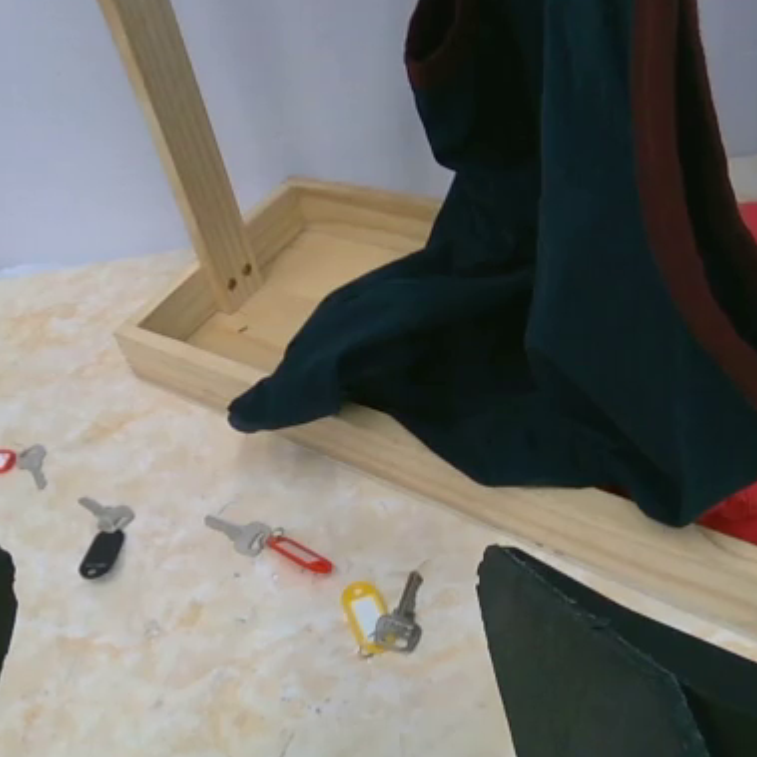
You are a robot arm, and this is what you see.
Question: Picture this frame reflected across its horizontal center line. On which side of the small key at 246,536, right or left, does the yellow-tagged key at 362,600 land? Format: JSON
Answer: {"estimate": "right"}

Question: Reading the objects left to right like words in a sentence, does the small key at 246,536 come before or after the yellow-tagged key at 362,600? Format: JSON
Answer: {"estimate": "before"}

